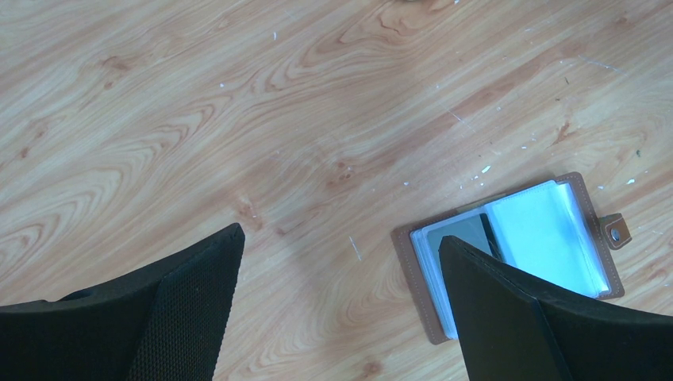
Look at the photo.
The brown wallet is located 21.5cm from the end effector's fingertips.
